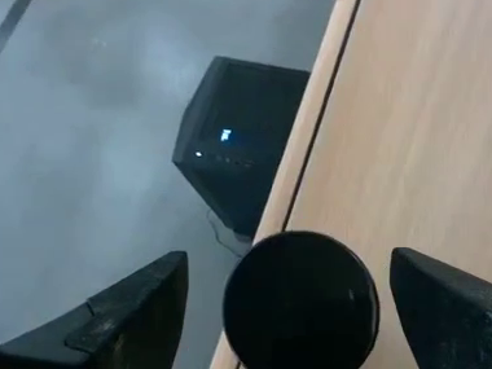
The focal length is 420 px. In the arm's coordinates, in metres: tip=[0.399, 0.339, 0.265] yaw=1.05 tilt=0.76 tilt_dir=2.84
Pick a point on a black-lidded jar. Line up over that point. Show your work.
Black-lidded jar: at (299, 310)
Where the gripper would land: (297, 274)
Gap right in the picture ≈ 0.000 m
Gap up in the picture ≈ -0.010 m
Picture right, in the arm's axes = (cos(yaw), sin(yaw)) = (cos(1.05), sin(1.05)) = (0.498, 0.867)
Picture up, in the arm's axes = (-sin(yaw), cos(yaw)) = (-0.867, 0.498)
Move = gap right × picture right + gap up × picture up = 0.000 × (0.498, 0.867) + (-0.010) × (-0.867, 0.498) = (0.009, -0.005) m
Target = tip + move = (0.399, 0.339) + (0.009, -0.005) = (0.408, 0.334) m
Distance to move = √(0.009² + (-0.005)²) = 0.010 m
Already lined up (within 0.02 m)? 0.010 < 0.02, so yes
